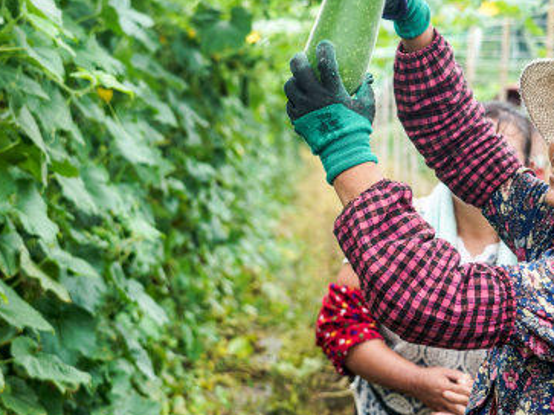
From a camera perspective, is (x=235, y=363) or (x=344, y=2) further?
(x=235, y=363)

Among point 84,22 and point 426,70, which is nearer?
point 426,70

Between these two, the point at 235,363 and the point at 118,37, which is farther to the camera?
the point at 235,363

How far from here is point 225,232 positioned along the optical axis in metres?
5.15

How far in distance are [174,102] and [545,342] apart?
279cm

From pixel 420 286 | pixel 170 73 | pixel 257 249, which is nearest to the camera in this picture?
pixel 420 286

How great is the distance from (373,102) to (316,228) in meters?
7.01

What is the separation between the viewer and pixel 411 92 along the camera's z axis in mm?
1939

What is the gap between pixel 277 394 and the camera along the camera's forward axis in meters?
4.51

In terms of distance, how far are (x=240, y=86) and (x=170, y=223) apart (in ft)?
5.40

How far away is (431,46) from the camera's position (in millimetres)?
1948

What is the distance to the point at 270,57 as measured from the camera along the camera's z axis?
555cm

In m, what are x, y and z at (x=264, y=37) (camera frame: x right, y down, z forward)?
(-0.07, -0.92, 4.69)

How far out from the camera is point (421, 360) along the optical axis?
87.8 inches

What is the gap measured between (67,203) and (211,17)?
5.11ft

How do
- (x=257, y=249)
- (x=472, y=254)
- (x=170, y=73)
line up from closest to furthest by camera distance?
(x=472, y=254) → (x=170, y=73) → (x=257, y=249)

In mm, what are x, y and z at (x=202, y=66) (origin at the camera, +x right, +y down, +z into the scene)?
(-351, -663, 4082)

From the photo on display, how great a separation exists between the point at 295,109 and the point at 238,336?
12.4ft

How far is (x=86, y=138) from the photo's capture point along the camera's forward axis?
281cm

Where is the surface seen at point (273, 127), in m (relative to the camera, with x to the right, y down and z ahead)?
(-0.04, -0.95, 10.30)

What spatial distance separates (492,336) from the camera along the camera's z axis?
56.2 inches

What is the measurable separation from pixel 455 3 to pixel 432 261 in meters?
3.25

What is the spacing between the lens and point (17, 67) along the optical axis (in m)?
1.92
